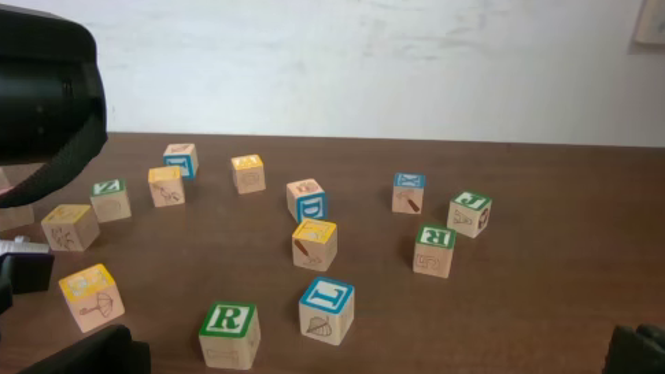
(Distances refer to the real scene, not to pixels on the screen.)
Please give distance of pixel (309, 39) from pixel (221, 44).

118 mm

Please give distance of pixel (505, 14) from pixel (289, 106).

312 mm

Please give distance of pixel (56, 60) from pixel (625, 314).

408 mm

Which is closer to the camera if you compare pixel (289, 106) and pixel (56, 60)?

Pixel (56, 60)

